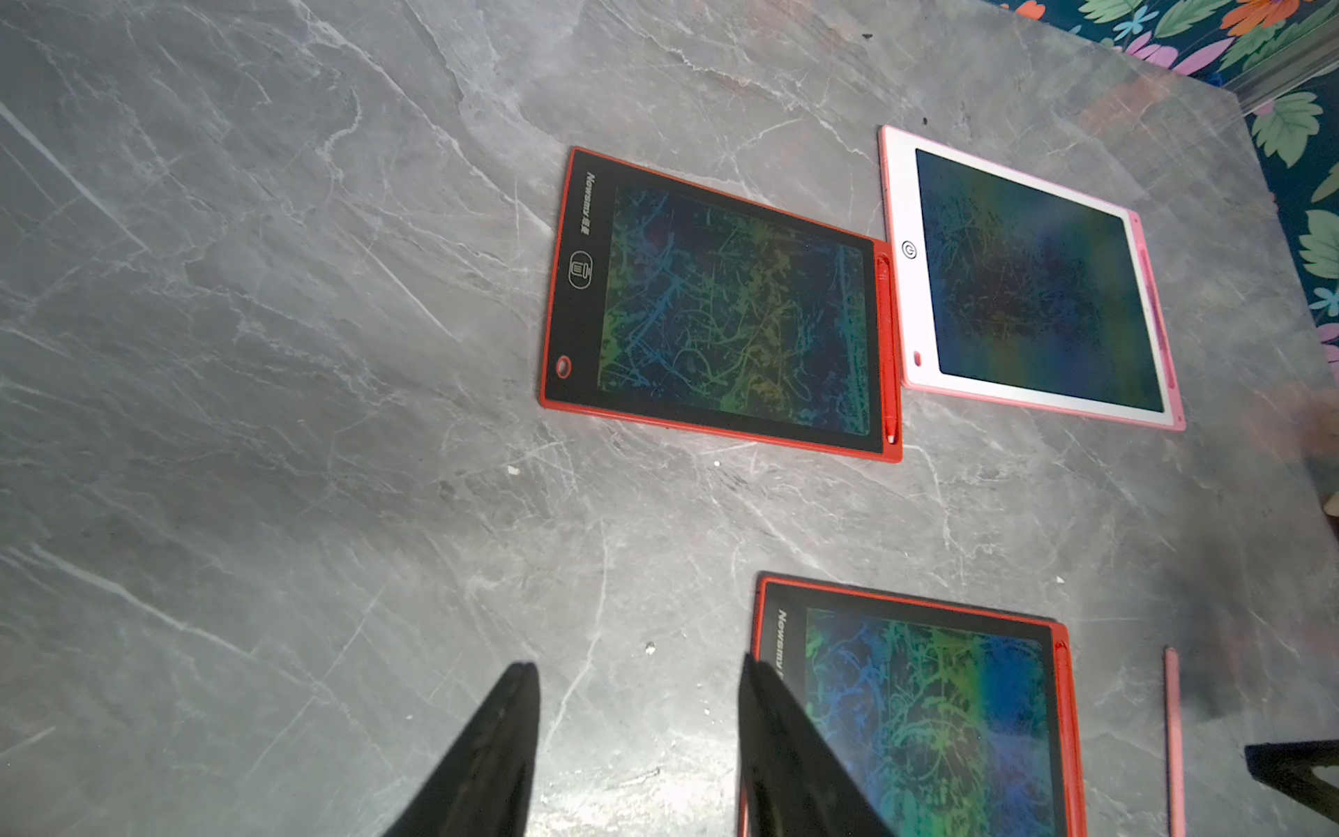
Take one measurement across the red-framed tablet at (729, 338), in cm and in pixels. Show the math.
Physical size: about 14.2 cm
Opposite edges: (715, 433), (751, 202)
Apparent size = sqrt((751 - 715)^2 + (433 - 202)^2) = 234 px
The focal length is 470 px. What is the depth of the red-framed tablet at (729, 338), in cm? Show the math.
Depth = focal length * physical size / apparent size = 470 * 14.2 / 234 = 28.5 cm
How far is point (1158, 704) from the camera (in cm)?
31.2
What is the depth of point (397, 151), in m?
0.239
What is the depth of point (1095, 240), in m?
0.396
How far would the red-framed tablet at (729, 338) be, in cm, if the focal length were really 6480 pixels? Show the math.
Depth = focal length * physical size / apparent size = 6480 * 14.2 / 234 = 393.2 cm
